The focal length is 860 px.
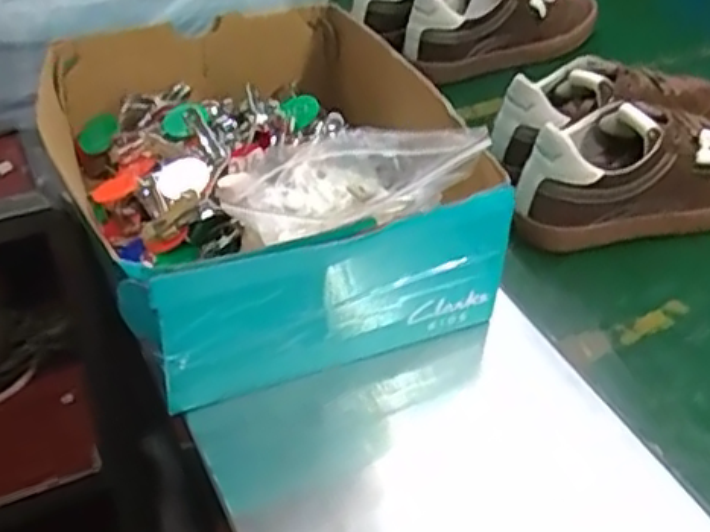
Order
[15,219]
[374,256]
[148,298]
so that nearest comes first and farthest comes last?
[148,298] < [374,256] < [15,219]

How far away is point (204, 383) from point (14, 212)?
246mm

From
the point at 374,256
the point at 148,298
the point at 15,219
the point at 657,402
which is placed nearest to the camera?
the point at 148,298

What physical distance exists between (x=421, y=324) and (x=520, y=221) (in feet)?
0.544

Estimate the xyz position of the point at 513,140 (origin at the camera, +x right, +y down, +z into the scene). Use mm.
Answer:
(131, -104, 715)

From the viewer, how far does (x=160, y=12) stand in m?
0.680

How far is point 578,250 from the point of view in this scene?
2.266 ft

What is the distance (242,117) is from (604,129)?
0.967 feet

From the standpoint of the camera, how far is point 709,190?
0.689m

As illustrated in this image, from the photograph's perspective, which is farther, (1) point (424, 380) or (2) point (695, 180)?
(2) point (695, 180)

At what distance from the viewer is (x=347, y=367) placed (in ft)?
1.806

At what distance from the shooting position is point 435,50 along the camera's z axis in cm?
86.0

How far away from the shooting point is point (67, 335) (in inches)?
38.14

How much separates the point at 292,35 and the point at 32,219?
0.255 metres

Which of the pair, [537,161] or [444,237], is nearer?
[444,237]

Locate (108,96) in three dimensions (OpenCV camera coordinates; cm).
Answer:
(-19.5, -13.5, 68.0)

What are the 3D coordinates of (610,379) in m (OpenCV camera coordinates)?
(0.168, 0.075, 0.575)

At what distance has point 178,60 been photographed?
0.685m

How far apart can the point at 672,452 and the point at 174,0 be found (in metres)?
0.494

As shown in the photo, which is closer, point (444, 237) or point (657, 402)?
point (444, 237)

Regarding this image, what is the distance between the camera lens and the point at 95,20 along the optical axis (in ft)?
2.196

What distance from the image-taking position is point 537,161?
0.658 m

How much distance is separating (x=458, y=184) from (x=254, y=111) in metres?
0.213
